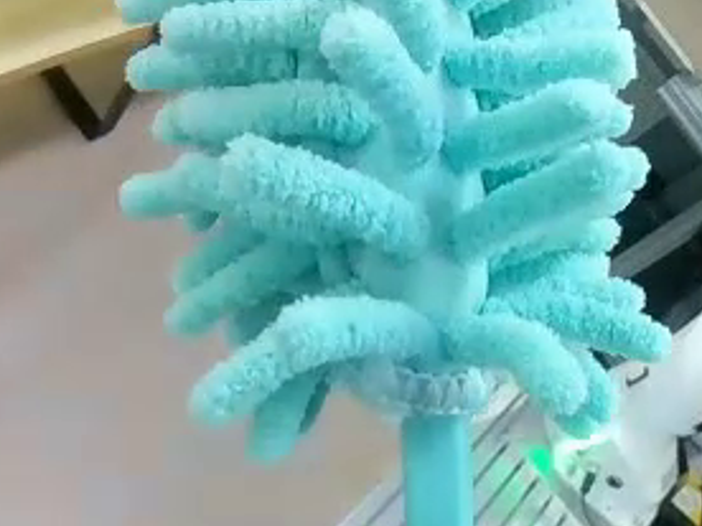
What is the depth value of the point at (347, 461)? About 807 millimetres.
What is the depth value of the point at (97, 97)? About 823 millimetres.
What is the depth value of the point at (591, 461)? About 1119 millimetres.
What is the depth value of the point at (77, 171)? About 785 millimetres.
What is the depth value of the point at (1, 438)? About 637 millimetres.
What is the depth value of the point at (604, 463)? About 1117 millimetres.
Estimate the distance between the camera and the point at (377, 113). About 117 millimetres.
Judging from the image, how far is the point at (1, 438) from the point at (347, 461)? About 310 millimetres.
